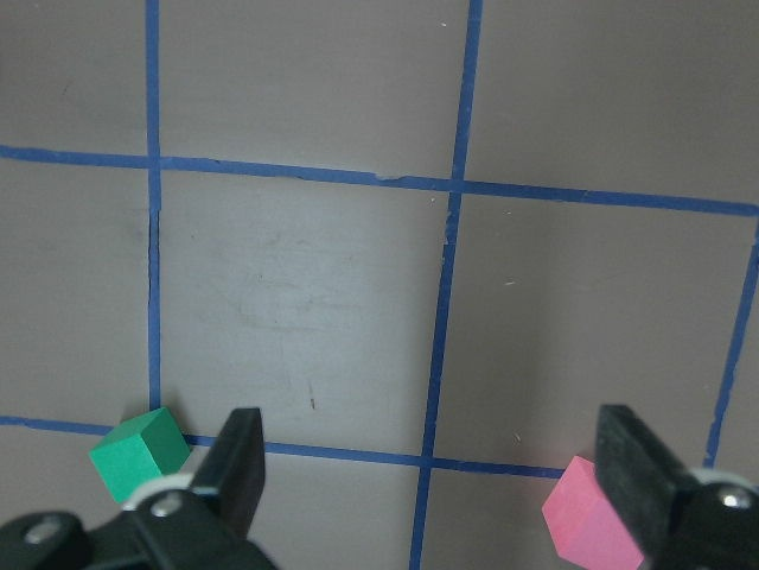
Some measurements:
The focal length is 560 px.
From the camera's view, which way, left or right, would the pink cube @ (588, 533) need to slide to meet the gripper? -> left
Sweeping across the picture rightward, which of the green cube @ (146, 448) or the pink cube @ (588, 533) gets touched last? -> the pink cube
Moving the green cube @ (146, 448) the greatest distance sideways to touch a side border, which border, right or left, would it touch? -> right
